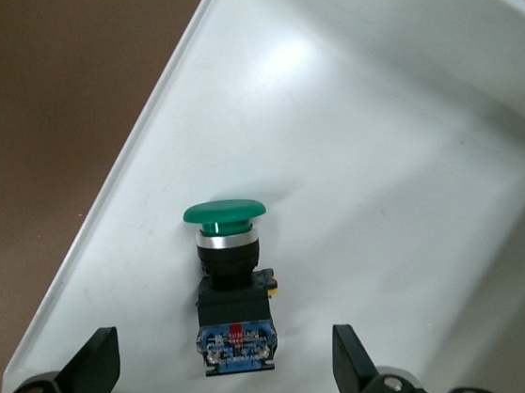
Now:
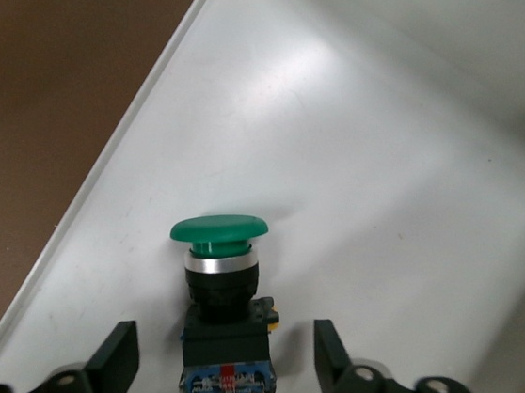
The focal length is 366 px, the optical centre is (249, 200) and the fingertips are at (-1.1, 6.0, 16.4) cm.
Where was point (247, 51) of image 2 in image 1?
[243, 54]
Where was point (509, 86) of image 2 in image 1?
[480, 81]
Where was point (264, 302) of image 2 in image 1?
[265, 272]
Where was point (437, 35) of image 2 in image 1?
[411, 36]
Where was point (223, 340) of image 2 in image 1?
[231, 303]
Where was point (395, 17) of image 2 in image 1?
[372, 18]
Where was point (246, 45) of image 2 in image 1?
[242, 49]
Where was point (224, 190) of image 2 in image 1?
[228, 178]
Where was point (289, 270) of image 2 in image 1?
[286, 244]
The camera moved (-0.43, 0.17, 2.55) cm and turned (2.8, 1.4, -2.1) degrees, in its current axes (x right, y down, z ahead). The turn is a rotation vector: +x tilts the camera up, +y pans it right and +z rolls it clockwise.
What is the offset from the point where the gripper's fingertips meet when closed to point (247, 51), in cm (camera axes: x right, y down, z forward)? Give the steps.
In image 1: (243, 54)
Lens distortion: small
Corrected for the turn = (243, 54) rotated by (-2.8, -1.4, 2.1) degrees = (239, 74)
Parallax in y = 74 - 51 = 23 px
Pixels from centre = 74 - 200 = -126 px
Depth = (focal length * move down - pixels from centre * move ahead) / parallax = (366 * 0.17 - (-126) * 2.55) / 23 = (62.22 - (-321.3)) / 23 = 383.52 / 23 = 16.7 cm
Right of the camera = (x - centre x) * depth / focal length = (247 - 249) * 16.7 / 366 = -0.1 cm
Down from the camera = (y - centre y) * depth / focal length = (51 - 200) * 16.7 / 366 = -6.8 cm
Offset = (right, down, depth) - fingertips = (-0.1, -6.8, 16.7) - (-1.1, 6.0, 16.4) = (1.0, -12.8, 0.3) cm
Is that point where the fingertips would close? no
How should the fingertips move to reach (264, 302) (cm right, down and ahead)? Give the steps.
In image 1: (265, 272)
Lens distortion: small
Corrected for the turn = (265, 272) rotated by (-2.8, -1.4, 2.1) degrees = (253, 291)
Parallax in x = 253 - 264 = -11 px
Pixels from centre = 253 - 249 = 4 px
Depth = (focal length * move right - pixels from centre * move ahead) / parallax = (366 * (-0.43) - 4 * 2.55) / (-11) = (-157.38 - 10.2) / (-11) = -167.58 / (-11) = 15.2 cm
Right of the camera = (x - centre x) * depth / focal length = (264 - 249) * 15.2 / 366 = 0.6 cm
Down from the camera = (y - centre y) * depth / focal length = (302 - 200) * 15.2 / 366 = 4.2 cm
Offset = (right, down, depth) - fingertips = (0.6, 4.2, 15.2) - (-1.1, 6.0, 16.4) = (1.7, -1.8, -1.2) cm
Is that point where the fingertips would close? no
